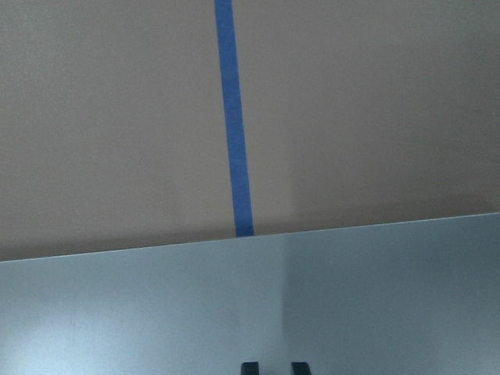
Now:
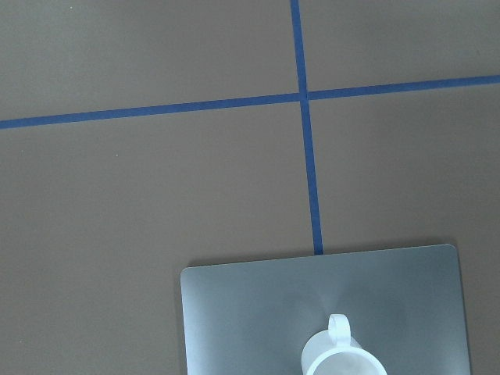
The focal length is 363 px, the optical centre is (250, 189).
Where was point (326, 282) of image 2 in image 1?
[257, 293]
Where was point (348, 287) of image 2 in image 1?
[304, 303]
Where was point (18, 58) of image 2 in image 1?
out of view
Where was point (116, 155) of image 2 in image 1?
out of view
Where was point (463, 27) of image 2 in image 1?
out of view
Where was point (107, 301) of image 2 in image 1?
out of view
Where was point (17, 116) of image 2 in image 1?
out of view
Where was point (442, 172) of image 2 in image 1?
[491, 69]
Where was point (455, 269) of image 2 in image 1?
out of view
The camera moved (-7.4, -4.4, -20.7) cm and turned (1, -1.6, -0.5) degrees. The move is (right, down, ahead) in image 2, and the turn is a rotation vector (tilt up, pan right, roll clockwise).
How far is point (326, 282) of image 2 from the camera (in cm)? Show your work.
Same point in image 1: (257, 293)
Lens distortion: small
Corrected for the turn = (257, 293) rotated by (-1, 1.6, 0.5) degrees = (266, 300)
Parallax in x = 266 - 326 = -60 px
Pixels from centre = 266 - 250 = 16 px
Depth = (focal length * move right - pixels from centre * move ahead) / parallax = (363 * (-7.4) - 16 * (-20.7)) / (-60) = (-2686.2 - (-331.2)) / (-60) = -2355 / (-60) = 39.2 cm
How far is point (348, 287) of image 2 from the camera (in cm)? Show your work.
Same point in image 1: (304, 303)
Lens distortion: small
Corrected for the turn = (304, 303) rotated by (-1, 1.6, 0.5) degrees = (314, 311)
Parallax in x = 314 - 348 = -34 px
Pixels from centre = 314 - 250 = 64 px
Depth = (focal length * move right - pixels from centre * move ahead) / parallax = (363 * (-7.4) - 64 * (-20.7)) / (-34) = (-2686.2 - (-1324.8)) / (-34) = -1361.4 / (-34) = 40.0 cm
